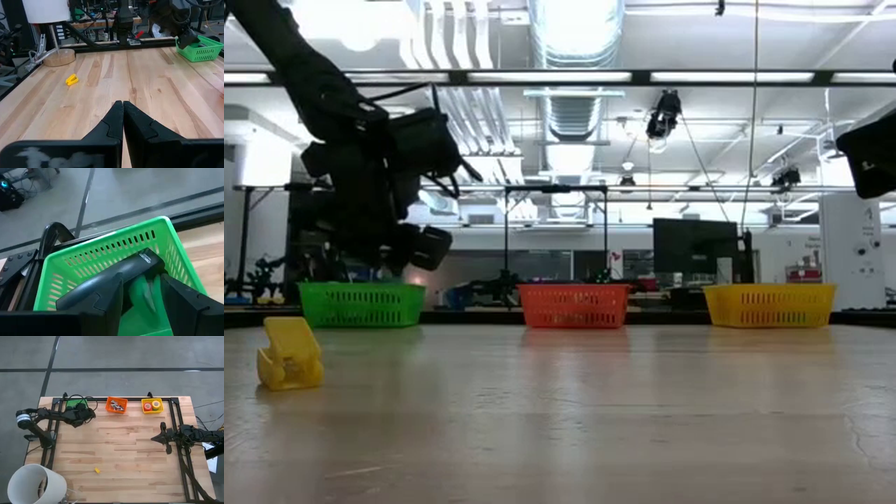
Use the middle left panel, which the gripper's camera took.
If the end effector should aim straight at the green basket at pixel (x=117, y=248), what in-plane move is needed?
Move the gripper 2.2 cm to the left and 0.3 cm up.
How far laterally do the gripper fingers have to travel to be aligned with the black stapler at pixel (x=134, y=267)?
0.5 cm to the left.
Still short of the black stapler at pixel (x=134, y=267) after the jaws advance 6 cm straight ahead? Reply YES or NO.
NO
